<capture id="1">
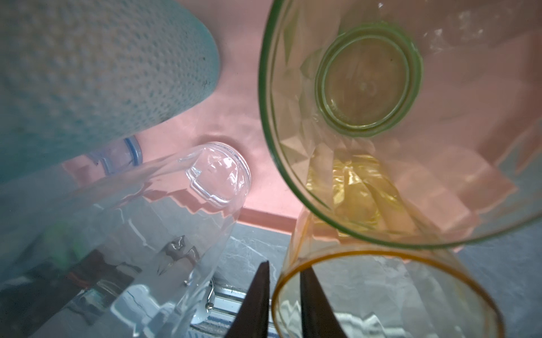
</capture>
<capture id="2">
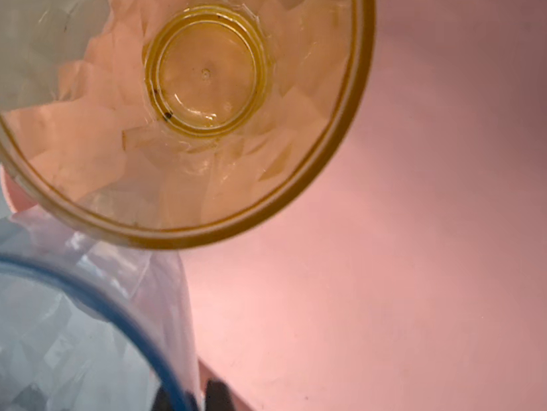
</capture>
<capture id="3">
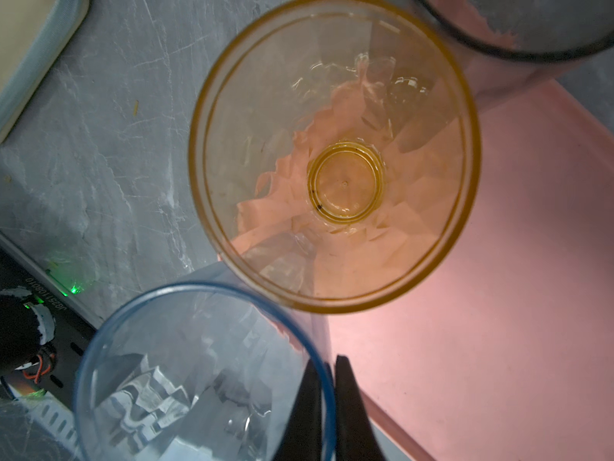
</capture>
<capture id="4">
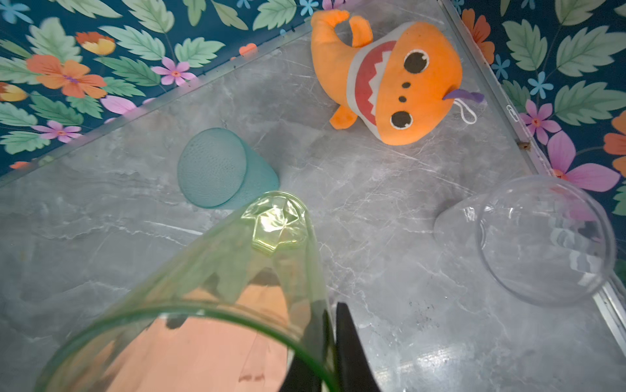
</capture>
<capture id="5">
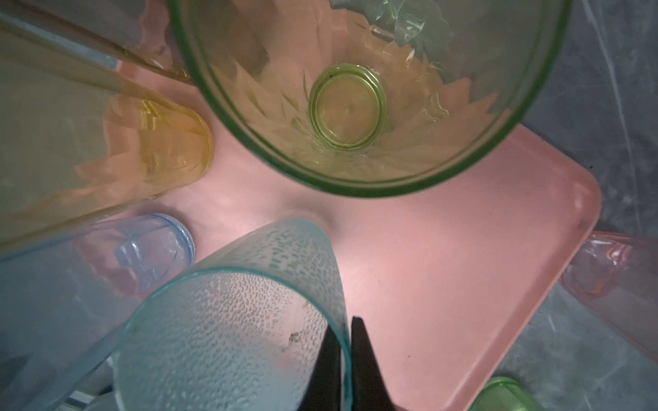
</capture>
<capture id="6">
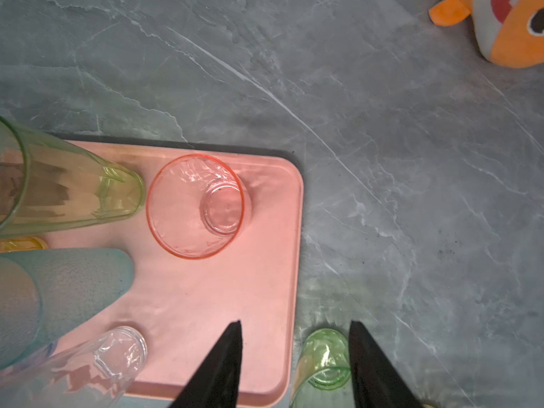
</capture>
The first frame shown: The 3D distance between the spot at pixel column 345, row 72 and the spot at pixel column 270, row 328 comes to 197 mm.
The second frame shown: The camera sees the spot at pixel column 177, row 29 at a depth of 208 mm.
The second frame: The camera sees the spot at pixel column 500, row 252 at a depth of 252 mm.
